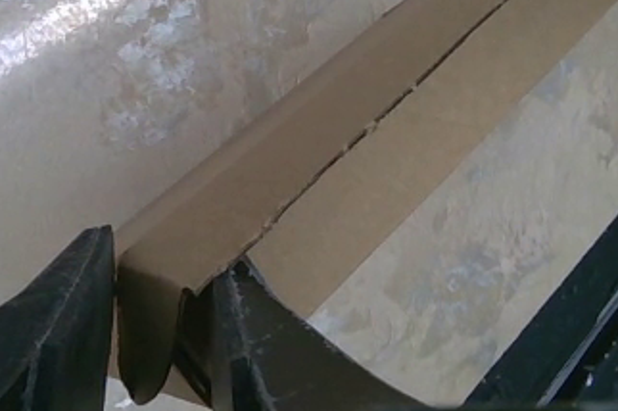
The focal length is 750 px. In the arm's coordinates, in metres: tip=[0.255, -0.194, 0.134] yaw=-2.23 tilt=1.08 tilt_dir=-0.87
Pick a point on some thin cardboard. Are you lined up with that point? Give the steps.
Thin cardboard: at (313, 185)
Going straight down, the gripper lands at: (159, 246)
Error right in the picture ~ 0.029 m
Error up in the picture ~ 0.013 m
Picture right, in the arm's axes = (cos(yaw), sin(yaw)) = (cos(-2.23), sin(-2.23)) = (-0.612, -0.790)
Picture up, in the arm's axes = (-sin(yaw), cos(yaw)) = (0.790, -0.612)
Move = error right * picture right + error up * picture up = 0.029 * (-0.612, -0.790) + 0.013 * (0.790, -0.612) = (-0.007, -0.031) m
Target = tip + move = (0.255, -0.194) + (-0.007, -0.031) = (0.248, -0.225) m
Distance to move = sqrt((-0.007)**2 + (-0.031)**2) = 0.032 m
Lined up (within 0.02 m)? 0.032 >= 0.02, so no
